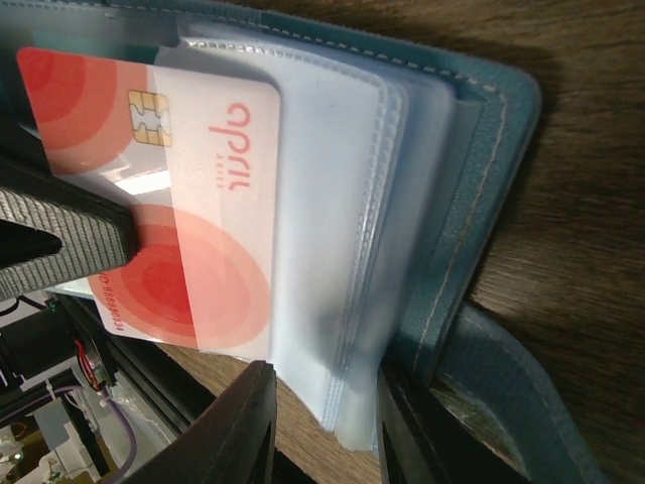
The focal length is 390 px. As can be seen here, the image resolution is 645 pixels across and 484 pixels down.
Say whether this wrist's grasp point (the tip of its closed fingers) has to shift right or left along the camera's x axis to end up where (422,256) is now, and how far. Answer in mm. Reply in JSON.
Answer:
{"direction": "right", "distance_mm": 17}

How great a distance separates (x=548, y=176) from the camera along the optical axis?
58 mm

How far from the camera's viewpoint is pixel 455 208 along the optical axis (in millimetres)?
65

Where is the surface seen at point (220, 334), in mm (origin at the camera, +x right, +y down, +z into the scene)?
(-29, 26, 112)

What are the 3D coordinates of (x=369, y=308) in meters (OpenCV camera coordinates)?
(0.010, 0.013, 0.080)

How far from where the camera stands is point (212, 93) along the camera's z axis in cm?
7.5

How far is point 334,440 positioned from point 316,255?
8.5 cm

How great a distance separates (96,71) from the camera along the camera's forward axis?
0.258ft

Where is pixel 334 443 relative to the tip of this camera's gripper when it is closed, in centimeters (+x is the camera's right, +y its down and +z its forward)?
(0.3, 3.6, 4.1)

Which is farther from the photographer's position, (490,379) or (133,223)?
(133,223)

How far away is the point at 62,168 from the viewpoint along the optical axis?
3.61 inches

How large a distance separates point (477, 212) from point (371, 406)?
0.182 ft

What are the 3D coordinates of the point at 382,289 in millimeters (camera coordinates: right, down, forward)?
(12, 9, 77)

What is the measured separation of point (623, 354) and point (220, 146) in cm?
8.0

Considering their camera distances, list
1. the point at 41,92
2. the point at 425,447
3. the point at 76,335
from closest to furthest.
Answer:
1. the point at 425,447
2. the point at 41,92
3. the point at 76,335

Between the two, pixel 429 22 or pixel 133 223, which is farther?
pixel 133 223

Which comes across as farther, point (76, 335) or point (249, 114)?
point (76, 335)

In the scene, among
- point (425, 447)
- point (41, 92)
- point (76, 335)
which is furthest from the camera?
point (76, 335)

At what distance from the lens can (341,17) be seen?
0.237 feet

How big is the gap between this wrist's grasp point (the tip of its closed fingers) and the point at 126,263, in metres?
0.058

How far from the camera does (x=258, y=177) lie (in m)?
0.082

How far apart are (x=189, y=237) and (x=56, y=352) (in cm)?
42.1

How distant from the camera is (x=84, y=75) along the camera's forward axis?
0.079m

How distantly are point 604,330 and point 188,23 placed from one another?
9.3 centimetres

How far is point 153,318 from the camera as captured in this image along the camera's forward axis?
0.382 feet

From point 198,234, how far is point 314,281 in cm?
3.2

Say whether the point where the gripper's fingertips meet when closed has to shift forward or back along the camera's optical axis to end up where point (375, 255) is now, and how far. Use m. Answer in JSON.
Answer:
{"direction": "back", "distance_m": 0.021}
